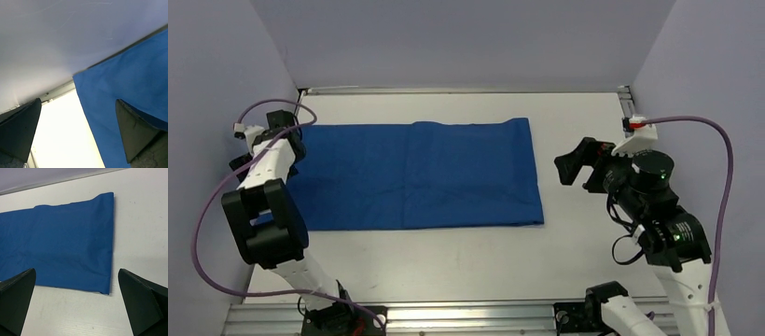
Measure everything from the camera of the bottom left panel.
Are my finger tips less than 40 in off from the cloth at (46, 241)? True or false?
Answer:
True
